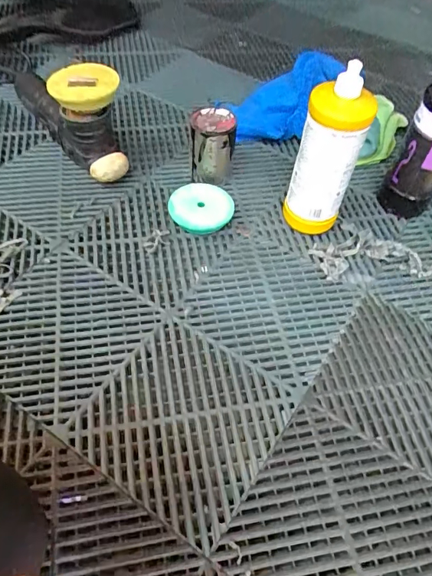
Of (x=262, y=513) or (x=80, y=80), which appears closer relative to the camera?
(x=262, y=513)

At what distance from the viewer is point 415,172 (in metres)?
0.66

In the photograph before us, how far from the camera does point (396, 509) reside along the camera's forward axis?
0.47m

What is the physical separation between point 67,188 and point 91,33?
19.63 inches

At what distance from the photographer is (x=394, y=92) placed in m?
1.06

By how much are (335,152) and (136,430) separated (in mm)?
415

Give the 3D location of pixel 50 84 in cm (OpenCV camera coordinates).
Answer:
(-22.7, -28.0, 61.7)

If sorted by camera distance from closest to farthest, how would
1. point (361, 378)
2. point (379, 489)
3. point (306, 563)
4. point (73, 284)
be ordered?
point (306, 563), point (379, 489), point (361, 378), point (73, 284)

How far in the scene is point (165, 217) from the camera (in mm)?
713

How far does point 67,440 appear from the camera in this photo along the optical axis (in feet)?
1.57

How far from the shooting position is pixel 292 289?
61.8 centimetres

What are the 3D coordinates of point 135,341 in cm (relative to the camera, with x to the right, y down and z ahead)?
(-10.1, 6.6, 55.9)

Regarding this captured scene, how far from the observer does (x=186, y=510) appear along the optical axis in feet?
1.48

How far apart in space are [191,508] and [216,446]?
66mm

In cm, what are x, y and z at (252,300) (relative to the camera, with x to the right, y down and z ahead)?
(4.9, 1.7, 60.0)

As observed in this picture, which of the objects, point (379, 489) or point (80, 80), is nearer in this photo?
point (379, 489)

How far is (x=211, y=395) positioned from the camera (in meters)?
0.53

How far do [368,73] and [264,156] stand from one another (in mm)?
428

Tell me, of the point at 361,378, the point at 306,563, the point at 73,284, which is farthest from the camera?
the point at 73,284

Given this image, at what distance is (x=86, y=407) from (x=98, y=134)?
1.350 ft

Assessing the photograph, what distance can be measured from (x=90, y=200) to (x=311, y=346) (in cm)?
40.6

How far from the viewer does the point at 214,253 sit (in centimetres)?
66.6

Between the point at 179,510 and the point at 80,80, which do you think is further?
the point at 80,80
